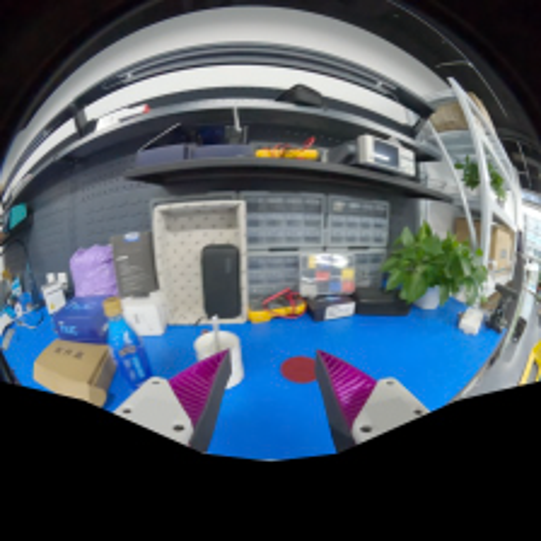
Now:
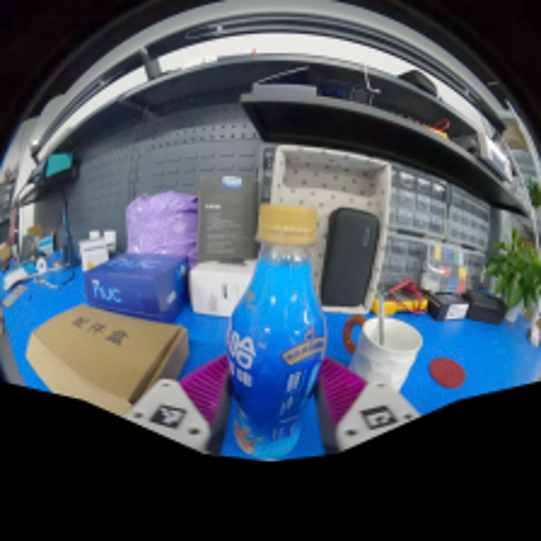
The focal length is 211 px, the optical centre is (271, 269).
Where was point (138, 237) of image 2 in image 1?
[81, 284]
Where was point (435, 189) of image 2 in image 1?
[309, 204]
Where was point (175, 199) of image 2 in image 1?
[99, 253]
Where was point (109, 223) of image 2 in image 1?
[60, 267]
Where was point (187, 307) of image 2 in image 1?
hidden
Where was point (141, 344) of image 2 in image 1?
[90, 357]
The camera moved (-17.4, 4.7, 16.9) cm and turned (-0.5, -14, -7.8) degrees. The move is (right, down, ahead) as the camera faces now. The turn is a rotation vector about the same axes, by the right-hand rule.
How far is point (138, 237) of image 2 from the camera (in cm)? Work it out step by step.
Match in image 1: (81, 284)
Lens distortion: too large to triangulate
Depth ≈ 45.9 cm
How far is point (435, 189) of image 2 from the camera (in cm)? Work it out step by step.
Match in image 1: (309, 204)
Lens distortion: too large to triangulate
Depth ≈ 43.6 cm
